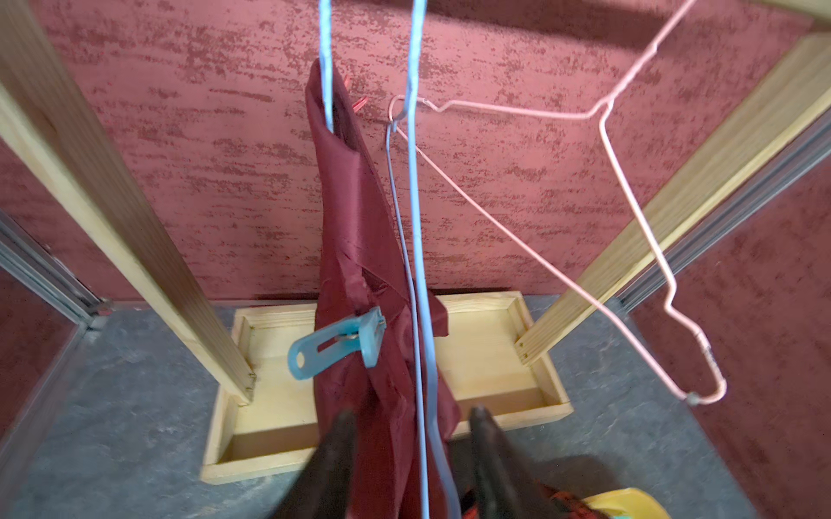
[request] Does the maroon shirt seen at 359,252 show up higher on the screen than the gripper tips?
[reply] Yes
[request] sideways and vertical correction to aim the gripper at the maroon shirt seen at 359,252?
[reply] Left: 2.4cm, up: 3.1cm
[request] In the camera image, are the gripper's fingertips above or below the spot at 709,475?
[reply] Above
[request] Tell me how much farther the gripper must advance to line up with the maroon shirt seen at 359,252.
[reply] Approximately 5.4cm
